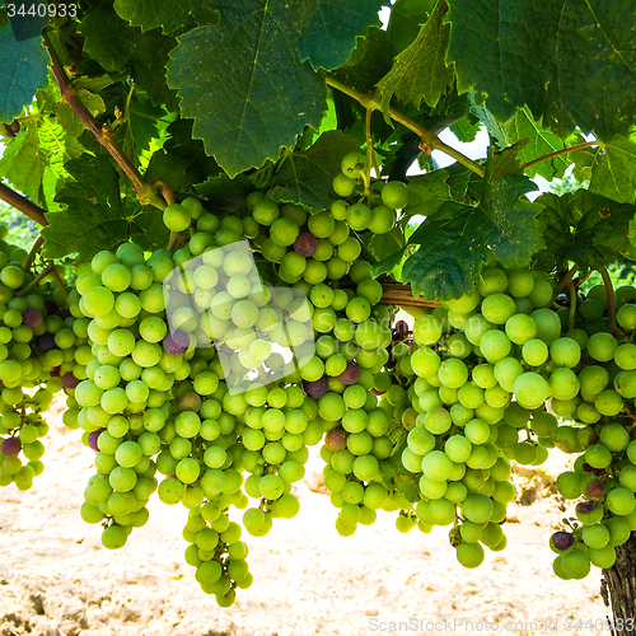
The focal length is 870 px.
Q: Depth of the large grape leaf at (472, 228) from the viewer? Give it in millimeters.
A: 464
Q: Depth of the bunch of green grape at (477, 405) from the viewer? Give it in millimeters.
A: 452
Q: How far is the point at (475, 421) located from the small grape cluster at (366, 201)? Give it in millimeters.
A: 142
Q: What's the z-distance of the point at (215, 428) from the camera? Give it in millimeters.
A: 493
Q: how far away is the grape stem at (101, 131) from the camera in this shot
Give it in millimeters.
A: 515
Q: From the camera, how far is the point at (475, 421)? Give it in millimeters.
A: 451
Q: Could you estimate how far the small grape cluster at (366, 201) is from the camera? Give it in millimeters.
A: 503
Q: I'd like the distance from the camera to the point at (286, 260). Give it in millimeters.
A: 497
